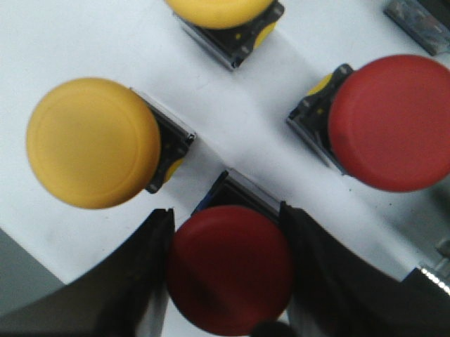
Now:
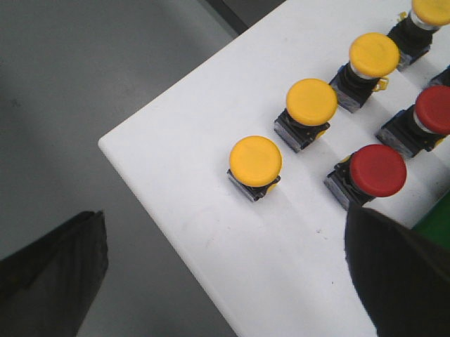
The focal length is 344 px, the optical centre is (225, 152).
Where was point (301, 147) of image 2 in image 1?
[234, 63]
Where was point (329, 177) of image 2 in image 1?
[292, 119]
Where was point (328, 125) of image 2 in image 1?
[281, 9]
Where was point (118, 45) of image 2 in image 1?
out of view
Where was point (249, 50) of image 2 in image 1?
out of view
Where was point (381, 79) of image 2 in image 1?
out of view
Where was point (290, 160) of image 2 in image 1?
[221, 87]
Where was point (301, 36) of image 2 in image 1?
out of view
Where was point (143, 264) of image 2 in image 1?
hidden
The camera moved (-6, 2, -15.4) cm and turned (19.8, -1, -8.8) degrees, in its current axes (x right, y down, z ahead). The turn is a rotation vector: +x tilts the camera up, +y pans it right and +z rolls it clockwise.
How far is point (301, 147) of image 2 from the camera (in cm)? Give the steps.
In image 1: (234, 63)
Lens distortion: small
With the camera's turn undone = (234, 63) rotated by (-19.8, 1, 8.8) degrees = (244, 186)
Parallax in x = 244 - 301 = -57 px
Pixels from centre = 244 - 225 = 19 px
Depth = (focal length * move right - pixels from centre * move ahead) / parallax = (344 * (-6) - 19 * (-15.4)) / (-57) = (-2064 - (-292.6)) / (-57) = -1771.4 / (-57) = 31.1 cm
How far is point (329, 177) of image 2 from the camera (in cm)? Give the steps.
In image 1: (292, 119)
Lens distortion: small
With the camera's turn undone = (292, 119) rotated by (-19.8, 1, 8.8) degrees = (296, 251)
Parallax in y = 251 - 177 = 74 px
Pixels from centre = 251 - 152 = 99 px
Depth = (focal length * move down - pixels from centre * move ahead) / parallax = (344 * 2 - 99 * (-15.4)) / 74 = (688 - (-1524.6)) / 74 = 2212.6 / 74 = 29.9 cm
